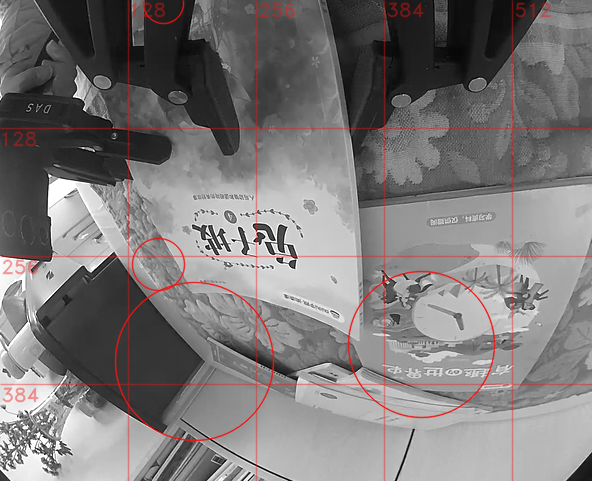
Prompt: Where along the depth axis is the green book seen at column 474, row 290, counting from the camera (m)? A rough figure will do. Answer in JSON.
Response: {"value_m": 0.13}

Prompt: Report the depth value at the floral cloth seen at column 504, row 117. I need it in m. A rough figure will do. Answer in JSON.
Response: {"value_m": 0.07}

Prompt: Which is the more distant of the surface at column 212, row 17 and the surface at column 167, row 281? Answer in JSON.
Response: {"value": "surface at column 167, row 281"}

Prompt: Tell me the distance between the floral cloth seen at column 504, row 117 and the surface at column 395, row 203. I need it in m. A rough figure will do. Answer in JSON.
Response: {"value_m": 0.07}

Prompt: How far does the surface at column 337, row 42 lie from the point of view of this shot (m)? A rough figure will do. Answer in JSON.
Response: {"value_m": 0.08}

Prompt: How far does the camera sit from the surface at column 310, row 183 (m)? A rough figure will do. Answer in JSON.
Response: {"value_m": 0.13}

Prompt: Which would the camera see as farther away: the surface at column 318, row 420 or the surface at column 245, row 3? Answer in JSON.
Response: {"value": "surface at column 318, row 420"}

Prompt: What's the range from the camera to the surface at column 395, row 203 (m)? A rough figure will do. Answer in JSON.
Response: {"value_m": 0.12}

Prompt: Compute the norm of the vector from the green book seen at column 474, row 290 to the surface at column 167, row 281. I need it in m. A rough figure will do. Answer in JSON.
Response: {"value_m": 0.33}

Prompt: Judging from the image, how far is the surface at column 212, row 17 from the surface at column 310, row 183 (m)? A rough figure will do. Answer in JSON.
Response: {"value_m": 0.10}

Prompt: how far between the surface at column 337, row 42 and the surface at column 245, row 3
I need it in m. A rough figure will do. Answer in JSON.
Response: {"value_m": 0.05}

